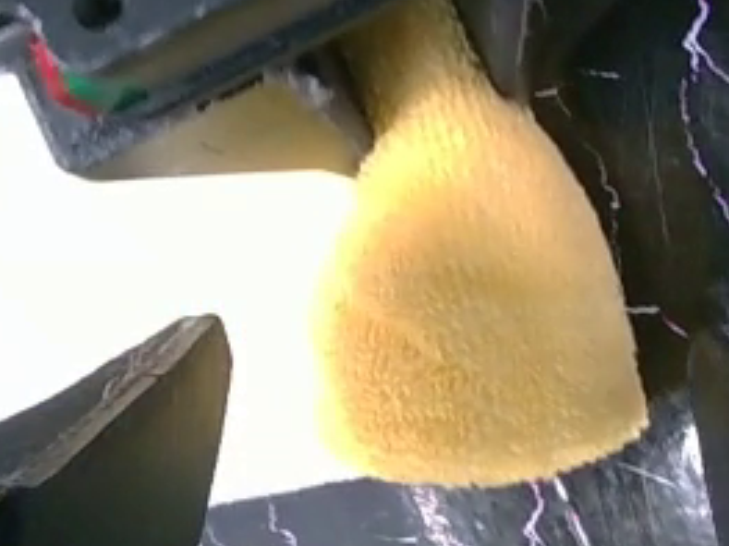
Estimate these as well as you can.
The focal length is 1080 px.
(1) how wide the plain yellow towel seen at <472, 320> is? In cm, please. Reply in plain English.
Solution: Something like 3.6 cm.
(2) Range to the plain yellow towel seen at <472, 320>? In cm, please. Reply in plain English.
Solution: Roughly 14.0 cm.
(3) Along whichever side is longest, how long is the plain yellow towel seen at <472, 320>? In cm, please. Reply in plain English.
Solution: Best guess, 6.1 cm.
